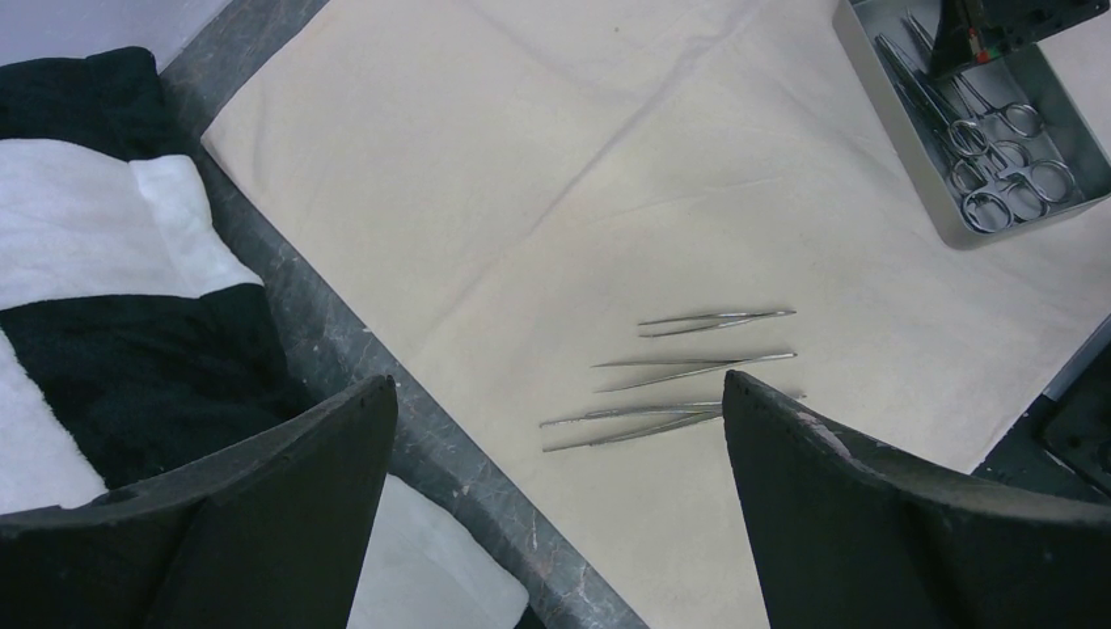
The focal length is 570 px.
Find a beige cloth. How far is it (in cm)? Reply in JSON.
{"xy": [545, 171], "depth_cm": 42.4}
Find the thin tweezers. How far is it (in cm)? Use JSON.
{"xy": [723, 320], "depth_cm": 37.6}
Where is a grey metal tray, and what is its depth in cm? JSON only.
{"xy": [1016, 79], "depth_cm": 37.3}
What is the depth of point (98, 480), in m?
0.252
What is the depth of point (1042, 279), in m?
0.345
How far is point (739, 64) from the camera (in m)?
0.414
